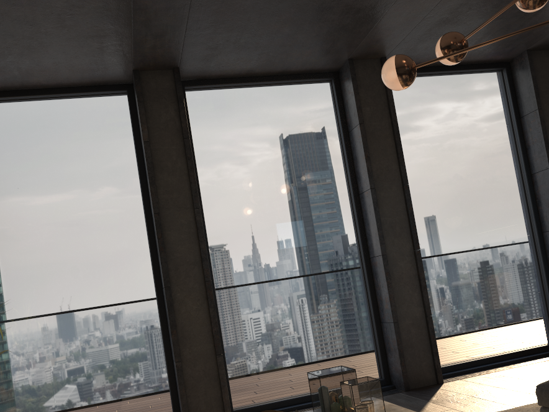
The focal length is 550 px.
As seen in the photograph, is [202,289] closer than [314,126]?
Yes

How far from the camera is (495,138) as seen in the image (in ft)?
18.7

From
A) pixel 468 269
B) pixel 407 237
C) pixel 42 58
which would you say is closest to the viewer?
pixel 42 58

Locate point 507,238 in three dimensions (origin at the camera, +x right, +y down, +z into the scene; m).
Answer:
(2.34, 0.33, 5.53)

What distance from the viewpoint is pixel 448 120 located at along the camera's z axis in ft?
18.4

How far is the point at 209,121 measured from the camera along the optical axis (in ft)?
16.4

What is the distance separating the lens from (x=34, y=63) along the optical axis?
167 inches

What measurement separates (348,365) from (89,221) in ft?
8.52

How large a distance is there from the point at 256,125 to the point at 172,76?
2.82 ft

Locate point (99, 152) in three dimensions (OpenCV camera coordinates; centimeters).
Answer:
(-149, -45, 471)

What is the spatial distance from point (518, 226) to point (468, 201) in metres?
0.60

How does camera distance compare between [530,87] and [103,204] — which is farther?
[530,87]

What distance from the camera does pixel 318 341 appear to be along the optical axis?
486 centimetres

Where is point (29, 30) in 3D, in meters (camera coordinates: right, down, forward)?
(-1.64, -1.17, 3.78)

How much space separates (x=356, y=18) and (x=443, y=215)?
2101mm

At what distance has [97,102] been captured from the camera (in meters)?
4.79

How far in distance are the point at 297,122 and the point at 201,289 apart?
184 cm

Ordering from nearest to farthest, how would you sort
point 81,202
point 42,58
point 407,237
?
point 42,58, point 81,202, point 407,237

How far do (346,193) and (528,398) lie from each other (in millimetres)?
2314

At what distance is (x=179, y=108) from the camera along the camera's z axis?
15.2ft

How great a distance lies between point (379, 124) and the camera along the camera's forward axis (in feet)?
16.8

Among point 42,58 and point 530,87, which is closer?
point 42,58

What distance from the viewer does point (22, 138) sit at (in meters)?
4.57
